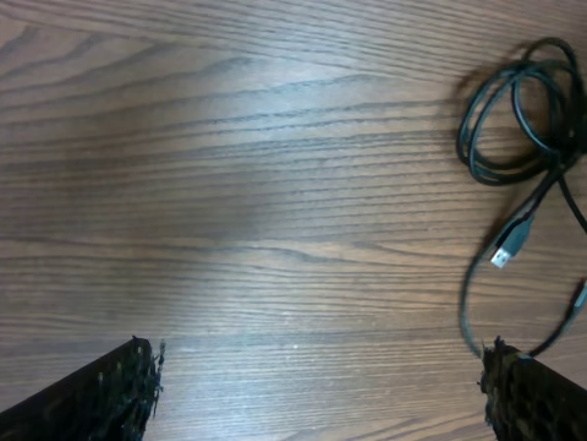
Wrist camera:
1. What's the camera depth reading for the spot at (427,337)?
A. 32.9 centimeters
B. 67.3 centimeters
A. 32.9 centimeters
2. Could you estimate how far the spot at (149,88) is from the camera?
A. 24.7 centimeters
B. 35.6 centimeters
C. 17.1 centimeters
A. 24.7 centimeters
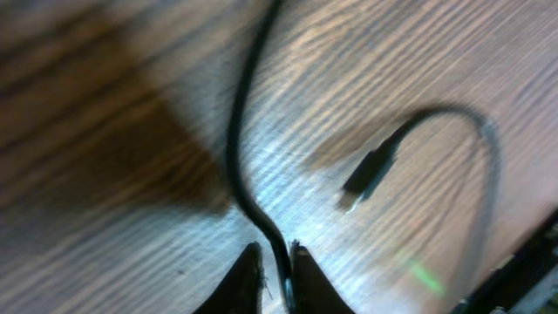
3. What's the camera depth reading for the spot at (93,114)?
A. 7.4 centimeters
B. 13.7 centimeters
A. 7.4 centimeters
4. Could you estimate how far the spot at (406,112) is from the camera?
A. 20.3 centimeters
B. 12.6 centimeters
B. 12.6 centimeters
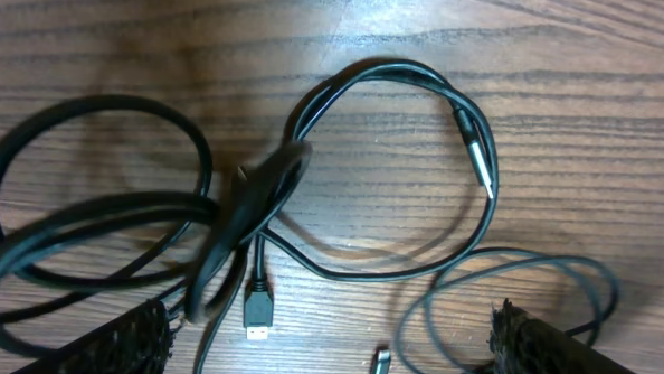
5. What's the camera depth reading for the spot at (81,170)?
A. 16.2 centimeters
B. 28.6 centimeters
A. 16.2 centimeters
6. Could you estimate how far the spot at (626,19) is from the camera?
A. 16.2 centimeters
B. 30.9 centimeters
A. 16.2 centimeters
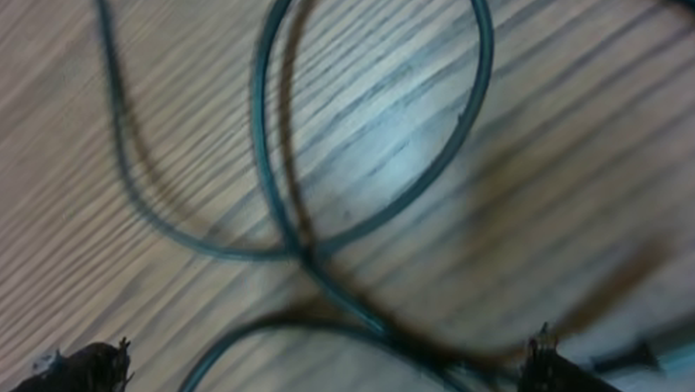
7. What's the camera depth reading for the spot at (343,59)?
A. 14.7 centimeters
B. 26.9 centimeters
A. 14.7 centimeters
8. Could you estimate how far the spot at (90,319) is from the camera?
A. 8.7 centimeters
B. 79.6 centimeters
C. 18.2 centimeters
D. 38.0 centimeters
C. 18.2 centimeters
